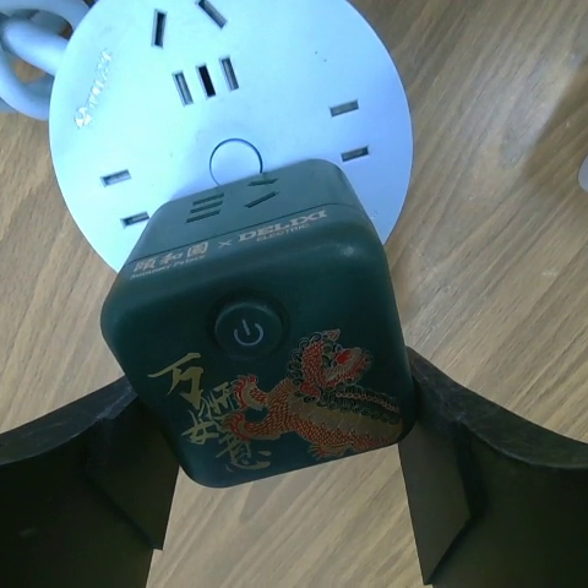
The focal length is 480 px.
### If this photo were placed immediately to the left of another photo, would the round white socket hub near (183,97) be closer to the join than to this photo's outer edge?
No.

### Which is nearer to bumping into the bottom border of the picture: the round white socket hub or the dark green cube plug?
The dark green cube plug.

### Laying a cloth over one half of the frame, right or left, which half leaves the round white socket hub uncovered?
Right.

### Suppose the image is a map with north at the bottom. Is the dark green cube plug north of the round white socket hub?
Yes.

